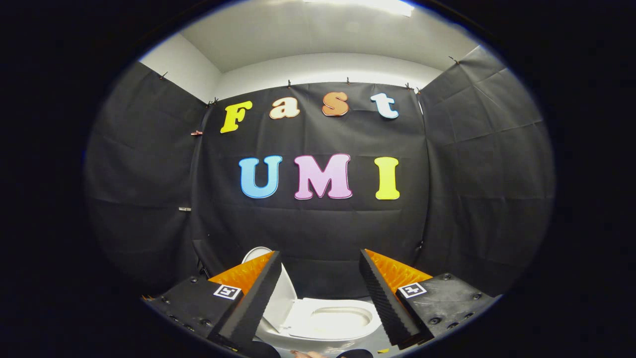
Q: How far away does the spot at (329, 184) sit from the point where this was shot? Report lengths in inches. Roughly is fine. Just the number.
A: 37
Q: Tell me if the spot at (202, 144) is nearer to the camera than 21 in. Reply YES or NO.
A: NO
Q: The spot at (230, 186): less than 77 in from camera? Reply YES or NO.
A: YES
